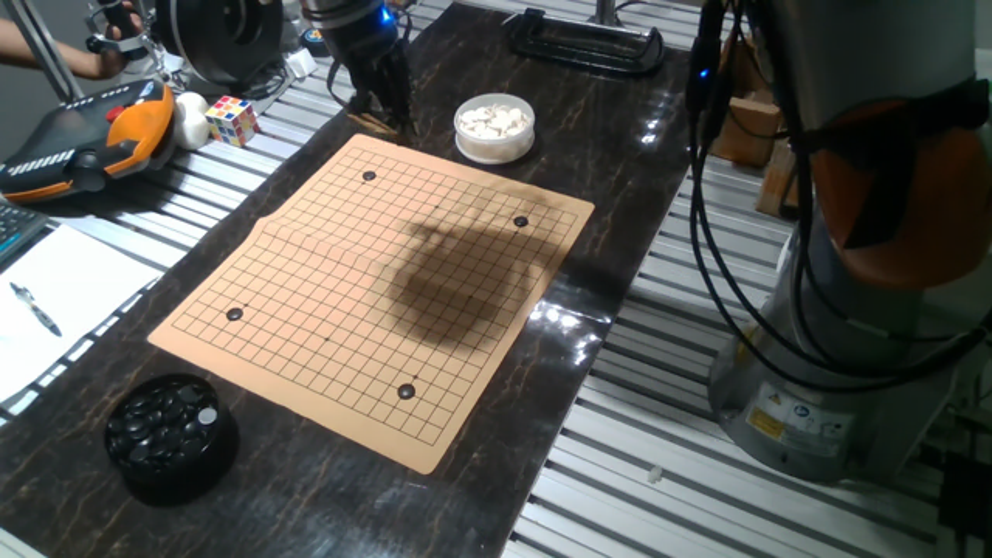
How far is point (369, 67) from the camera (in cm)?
74.5
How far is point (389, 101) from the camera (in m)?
0.781
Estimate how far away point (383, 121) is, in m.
0.774
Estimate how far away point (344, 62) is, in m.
0.731
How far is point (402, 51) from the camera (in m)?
0.809
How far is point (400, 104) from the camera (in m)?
0.818
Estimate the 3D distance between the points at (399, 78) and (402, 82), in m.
0.008
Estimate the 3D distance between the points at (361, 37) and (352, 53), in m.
0.020
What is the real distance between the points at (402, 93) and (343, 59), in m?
0.095
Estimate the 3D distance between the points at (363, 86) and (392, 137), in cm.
9.1
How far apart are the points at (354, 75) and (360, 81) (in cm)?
0.9
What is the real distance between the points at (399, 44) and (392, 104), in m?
0.079
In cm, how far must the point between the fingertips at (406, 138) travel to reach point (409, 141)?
1.6
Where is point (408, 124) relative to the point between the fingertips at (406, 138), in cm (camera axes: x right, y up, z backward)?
0.3, 1.4, 1.1
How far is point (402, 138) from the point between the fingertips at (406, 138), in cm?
2.3
